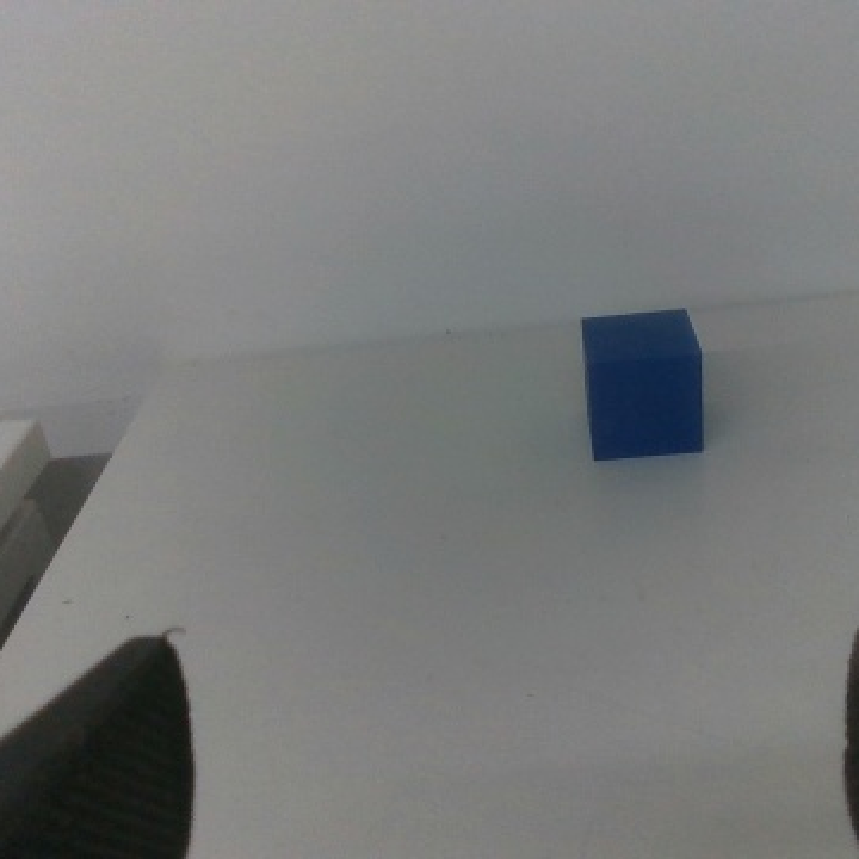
Could you estimate how far the blue cube is from the camera? Use cm. No need to be exact.
Answer:
49
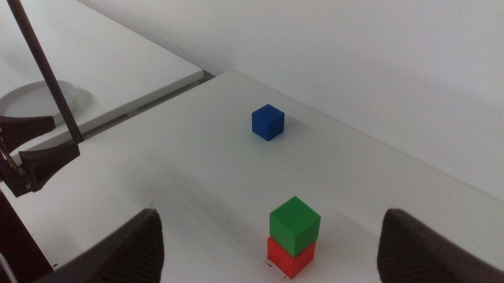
Could you estimate how far the white dish is from the camera? Use cm. No need to be exact.
Answer:
86
